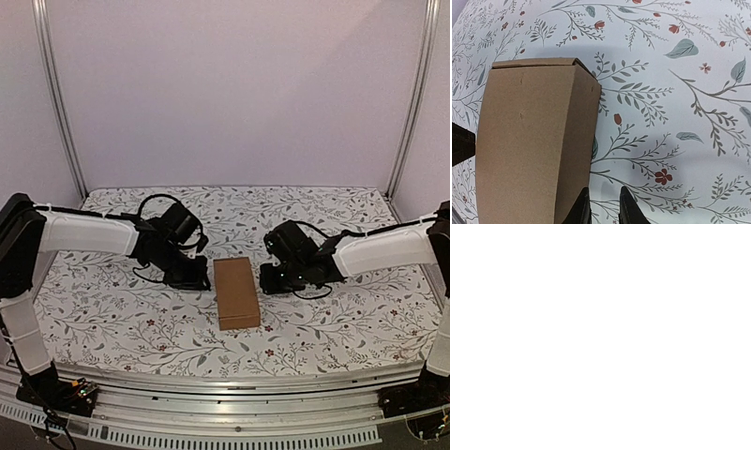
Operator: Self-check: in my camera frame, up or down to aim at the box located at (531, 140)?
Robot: up
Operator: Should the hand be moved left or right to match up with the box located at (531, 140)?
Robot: left
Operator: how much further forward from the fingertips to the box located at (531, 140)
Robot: 0.016 metres
